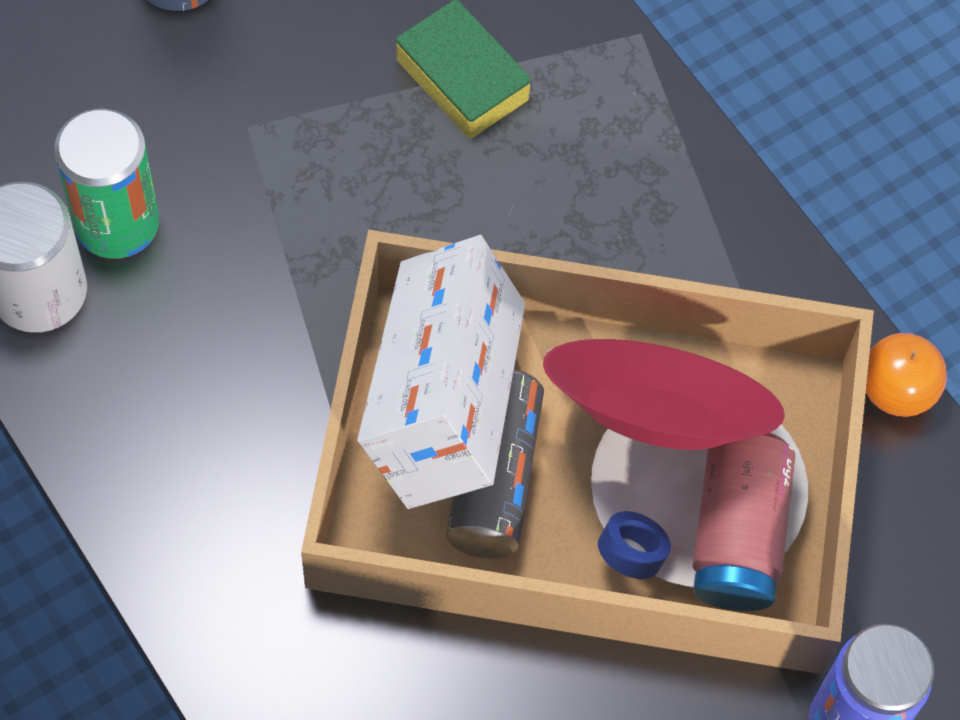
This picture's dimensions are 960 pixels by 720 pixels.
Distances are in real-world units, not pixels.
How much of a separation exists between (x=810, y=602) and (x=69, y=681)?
1.171 m

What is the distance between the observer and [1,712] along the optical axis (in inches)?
101.41

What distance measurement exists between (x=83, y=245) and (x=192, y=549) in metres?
0.266

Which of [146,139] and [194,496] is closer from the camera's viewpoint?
[194,496]

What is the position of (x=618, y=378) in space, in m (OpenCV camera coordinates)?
(0.102, 0.014, 1.687)

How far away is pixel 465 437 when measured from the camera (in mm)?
1573

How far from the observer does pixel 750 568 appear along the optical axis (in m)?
1.603

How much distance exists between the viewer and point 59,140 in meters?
1.686

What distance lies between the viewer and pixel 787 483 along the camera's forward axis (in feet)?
5.377

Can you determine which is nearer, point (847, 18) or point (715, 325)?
point (715, 325)

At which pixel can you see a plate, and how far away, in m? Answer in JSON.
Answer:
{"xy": [662, 393], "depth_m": 1.684}

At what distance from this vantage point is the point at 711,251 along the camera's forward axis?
1.802m

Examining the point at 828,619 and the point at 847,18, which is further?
the point at 847,18

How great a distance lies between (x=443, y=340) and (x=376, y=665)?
0.240 meters

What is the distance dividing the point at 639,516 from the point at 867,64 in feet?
4.772

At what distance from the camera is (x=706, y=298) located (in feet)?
5.601

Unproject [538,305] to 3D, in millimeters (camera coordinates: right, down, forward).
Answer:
(45, -42, 1762)

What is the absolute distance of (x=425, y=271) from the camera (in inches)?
66.79
